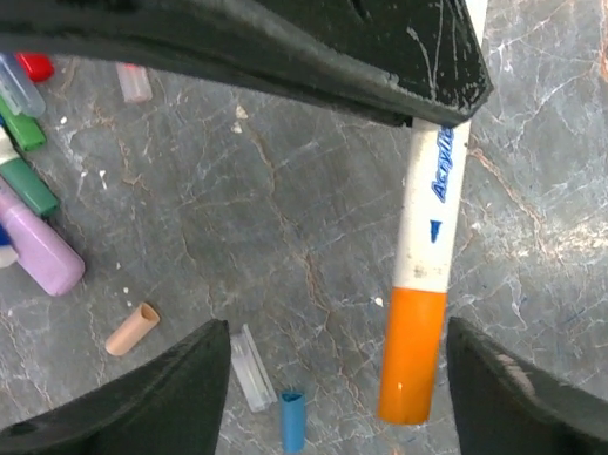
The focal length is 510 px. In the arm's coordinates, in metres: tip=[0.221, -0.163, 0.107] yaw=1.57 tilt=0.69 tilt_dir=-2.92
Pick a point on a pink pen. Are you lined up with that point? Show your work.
Pink pen: at (51, 259)
Spot straight below the gripper: (375, 262)
Offset right in the picture ≈ -0.157 m
Offset up in the picture ≈ 0.002 m
Picture right, in the arm's axes = (cos(yaw), sin(yaw)) = (cos(1.57), sin(1.57)) = (0.001, 1.000)
Picture up, in the arm's axes = (-sin(yaw), cos(yaw)) = (-1.000, 0.001)
Move = offset right × picture right + offset up × picture up = -0.157 × (0.001, 1.000) + 0.002 × (-1.000, 0.001) = (-0.002, -0.157) m
New position = tip + move = (0.221, -0.163) + (-0.002, -0.157) = (0.219, -0.320) m
Distance to move = √((-0.002)² + (-0.157)²) = 0.157 m
Lined up (within 0.02 m)? 0.157 ≥ 0.02, so no
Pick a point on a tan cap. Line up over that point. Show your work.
Tan cap: at (140, 323)
Spot straight below the gripper: (375, 262)
Offset right in the picture ≈ -0.118 m
Offset up in the picture ≈ -0.032 m
Picture right, in the arm's axes = (cos(yaw), sin(yaw)) = (cos(1.57), sin(1.57)) = (0.001, 1.000)
Picture up, in the arm's axes = (-sin(yaw), cos(yaw)) = (-1.000, 0.001)
Move = offset right × picture right + offset up × picture up = -0.118 × (0.001, 1.000) + (-0.032) × (-1.000, 0.001) = (0.032, -0.118) m
New position = tip + move = (0.221, -0.163) + (0.032, -0.118) = (0.253, -0.281) m
Distance to move = √(0.032² + (-0.118)²) = 0.122 m
Lined up before moving (within 0.02 m)? 0.122 ≥ 0.02, so no
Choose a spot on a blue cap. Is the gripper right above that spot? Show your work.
Blue cap: at (292, 399)
Spot straight below the gripper: (375, 262)
Offset right in the picture ≈ -0.041 m
Offset up in the picture ≈ -0.071 m
Picture right, in the arm's axes = (cos(yaw), sin(yaw)) = (cos(1.57), sin(1.57)) = (0.001, 1.000)
Picture up, in the arm's axes = (-sin(yaw), cos(yaw)) = (-1.000, 0.001)
Move = offset right × picture right + offset up × picture up = -0.041 × (0.001, 1.000) + (-0.071) × (-1.000, 0.001) = (0.071, -0.041) m
New position = tip + move = (0.221, -0.163) + (0.071, -0.041) = (0.292, -0.204) m
Distance to move = √(0.071² + (-0.041)²) = 0.082 m
Lined up (within 0.02 m)? 0.082 ≥ 0.02, so no
